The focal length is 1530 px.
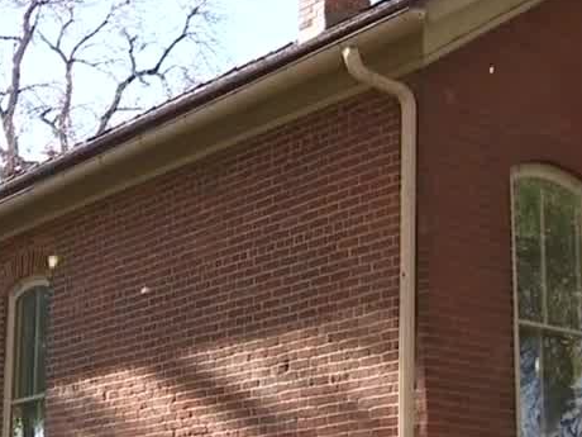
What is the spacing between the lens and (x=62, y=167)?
13.3 metres

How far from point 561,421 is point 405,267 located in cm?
192

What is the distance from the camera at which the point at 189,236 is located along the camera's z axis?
12.2 metres

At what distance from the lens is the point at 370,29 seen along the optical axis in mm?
9968

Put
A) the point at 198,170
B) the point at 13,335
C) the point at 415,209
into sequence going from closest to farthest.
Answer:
the point at 415,209, the point at 198,170, the point at 13,335

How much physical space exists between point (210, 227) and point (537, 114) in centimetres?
265

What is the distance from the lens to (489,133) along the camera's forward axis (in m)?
10.9

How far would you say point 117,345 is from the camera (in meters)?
12.8

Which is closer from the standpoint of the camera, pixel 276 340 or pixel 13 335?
pixel 276 340

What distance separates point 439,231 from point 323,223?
93 cm

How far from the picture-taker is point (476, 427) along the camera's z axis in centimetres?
1025

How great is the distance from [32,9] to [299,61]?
25417 mm

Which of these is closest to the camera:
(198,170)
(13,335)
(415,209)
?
(415,209)

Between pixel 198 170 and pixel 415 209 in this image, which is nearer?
pixel 415 209

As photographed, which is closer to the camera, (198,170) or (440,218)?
(440,218)

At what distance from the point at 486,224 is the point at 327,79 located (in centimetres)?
152

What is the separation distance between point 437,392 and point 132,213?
12.9 feet

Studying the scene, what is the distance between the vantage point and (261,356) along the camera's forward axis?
11198 millimetres

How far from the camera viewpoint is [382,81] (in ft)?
33.4

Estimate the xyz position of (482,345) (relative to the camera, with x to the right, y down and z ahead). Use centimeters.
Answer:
(131, 87, 1045)

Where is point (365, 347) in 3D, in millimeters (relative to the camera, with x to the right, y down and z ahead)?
(502, 876, 10345)

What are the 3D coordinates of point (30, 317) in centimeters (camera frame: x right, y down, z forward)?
(-249, 94, 1454)

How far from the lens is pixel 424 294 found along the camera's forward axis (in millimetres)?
10127
